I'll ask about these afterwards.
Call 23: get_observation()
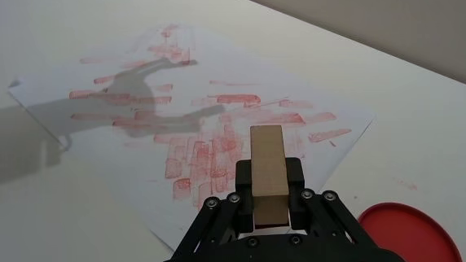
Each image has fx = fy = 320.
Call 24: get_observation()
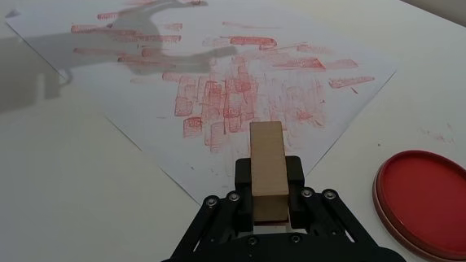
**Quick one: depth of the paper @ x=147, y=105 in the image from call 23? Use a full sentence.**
Measured from the camera, the paper @ x=147, y=105 in the image from call 23 is 11.7 inches away.

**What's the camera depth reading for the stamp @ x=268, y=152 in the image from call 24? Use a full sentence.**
The stamp @ x=268, y=152 in the image from call 24 has a depth from the camera of 6.3 inches.

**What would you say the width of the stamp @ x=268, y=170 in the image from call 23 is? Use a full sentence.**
The estimated width of the stamp @ x=268, y=170 in the image from call 23 is 0.7 inches.

